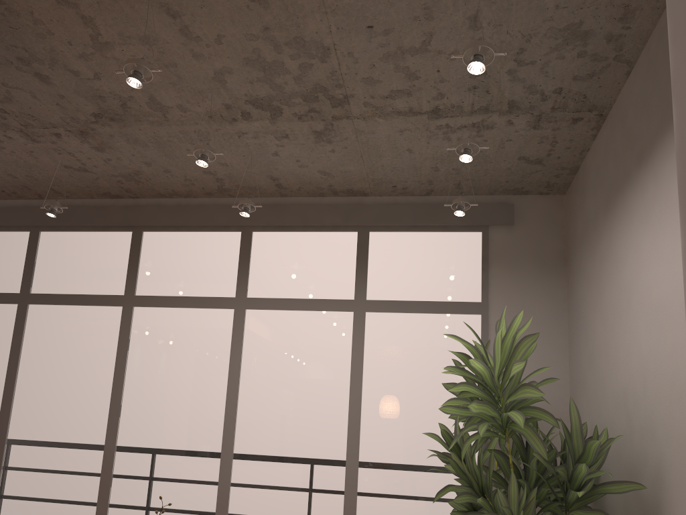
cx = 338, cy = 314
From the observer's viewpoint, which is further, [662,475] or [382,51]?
[382,51]

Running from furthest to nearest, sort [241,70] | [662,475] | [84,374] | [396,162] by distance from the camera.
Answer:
1. [84,374]
2. [396,162]
3. [241,70]
4. [662,475]

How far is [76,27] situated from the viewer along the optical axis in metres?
3.08

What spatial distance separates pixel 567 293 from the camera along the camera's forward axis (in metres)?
4.62

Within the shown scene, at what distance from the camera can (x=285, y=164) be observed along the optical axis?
178 inches

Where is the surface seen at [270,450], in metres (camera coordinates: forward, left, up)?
(4.72, 0.55, -1.08)

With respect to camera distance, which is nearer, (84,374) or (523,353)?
(523,353)

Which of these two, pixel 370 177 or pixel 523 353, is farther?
pixel 370 177

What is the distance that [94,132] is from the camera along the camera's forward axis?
4.19m

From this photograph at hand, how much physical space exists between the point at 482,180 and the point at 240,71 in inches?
82.9

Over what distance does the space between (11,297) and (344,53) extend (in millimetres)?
3921

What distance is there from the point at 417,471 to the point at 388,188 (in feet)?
7.43

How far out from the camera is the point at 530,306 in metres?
4.64

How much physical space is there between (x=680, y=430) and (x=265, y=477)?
3.11 metres

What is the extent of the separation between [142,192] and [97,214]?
50 centimetres

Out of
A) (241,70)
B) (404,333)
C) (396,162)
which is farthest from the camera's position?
(404,333)

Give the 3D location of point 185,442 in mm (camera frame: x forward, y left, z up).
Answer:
(4843, 1252, -1041)

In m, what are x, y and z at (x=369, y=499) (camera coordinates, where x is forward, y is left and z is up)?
(4.53, -0.23, -1.41)

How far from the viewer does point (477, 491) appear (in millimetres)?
3084

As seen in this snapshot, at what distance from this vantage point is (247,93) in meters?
3.59

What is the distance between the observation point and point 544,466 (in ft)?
10.8

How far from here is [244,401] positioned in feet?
15.9

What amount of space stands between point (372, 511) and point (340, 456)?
1.55 ft
